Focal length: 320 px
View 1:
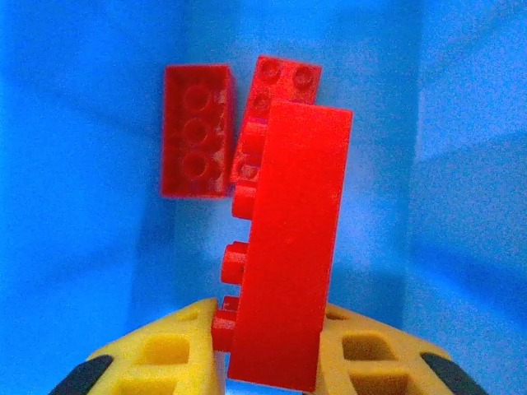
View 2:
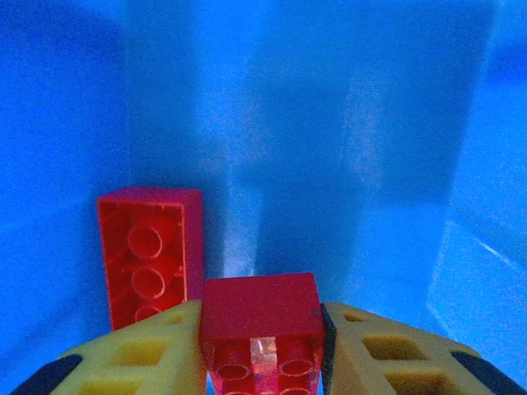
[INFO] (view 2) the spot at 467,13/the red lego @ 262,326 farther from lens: the spot at 467,13
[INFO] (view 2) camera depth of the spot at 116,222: 11.2 cm
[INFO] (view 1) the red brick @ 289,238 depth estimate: 7.3 cm
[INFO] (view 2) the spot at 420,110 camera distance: 11.1 cm
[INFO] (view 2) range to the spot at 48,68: 8.3 cm
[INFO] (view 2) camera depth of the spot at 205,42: 11.3 cm
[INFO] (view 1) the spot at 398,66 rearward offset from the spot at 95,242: 5.3 cm
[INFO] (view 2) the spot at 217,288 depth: 9.0 cm
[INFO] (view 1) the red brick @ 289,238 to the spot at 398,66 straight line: 13.7 cm
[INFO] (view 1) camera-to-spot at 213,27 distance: 17.5 cm
